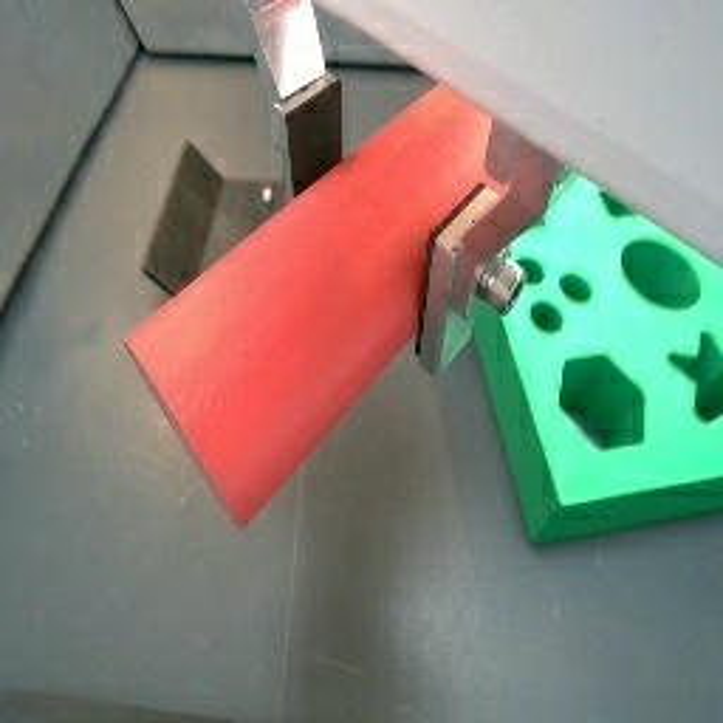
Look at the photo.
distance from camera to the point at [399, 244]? 13.4 cm.
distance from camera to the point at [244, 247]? 13.3 cm.
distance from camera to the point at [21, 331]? 34.4 cm.
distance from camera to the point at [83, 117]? 44.6 cm.
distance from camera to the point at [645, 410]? 25.5 cm.
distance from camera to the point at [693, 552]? 26.9 cm.
